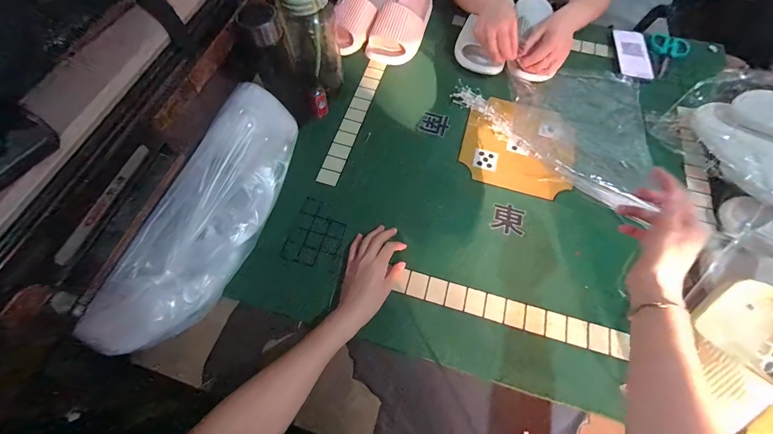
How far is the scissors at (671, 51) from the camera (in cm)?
76.0
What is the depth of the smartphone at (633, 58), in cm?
74.6
